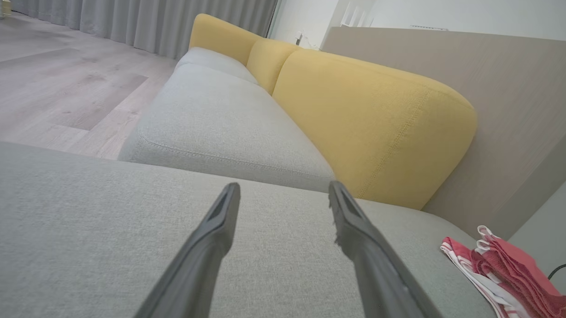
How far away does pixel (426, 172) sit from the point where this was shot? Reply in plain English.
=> Looks like 648 millimetres.
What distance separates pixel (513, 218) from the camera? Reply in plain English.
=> Maybe 645 millimetres.
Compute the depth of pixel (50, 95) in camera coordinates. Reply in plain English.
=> Roughly 1118 millimetres from the viewpoint.
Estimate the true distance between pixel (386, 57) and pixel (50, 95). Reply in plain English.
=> 1711 millimetres or so.
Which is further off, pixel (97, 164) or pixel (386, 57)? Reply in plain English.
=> The more distant is pixel (386, 57).
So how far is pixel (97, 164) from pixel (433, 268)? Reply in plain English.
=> 514 millimetres
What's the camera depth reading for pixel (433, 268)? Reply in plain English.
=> 336 millimetres, roughly.
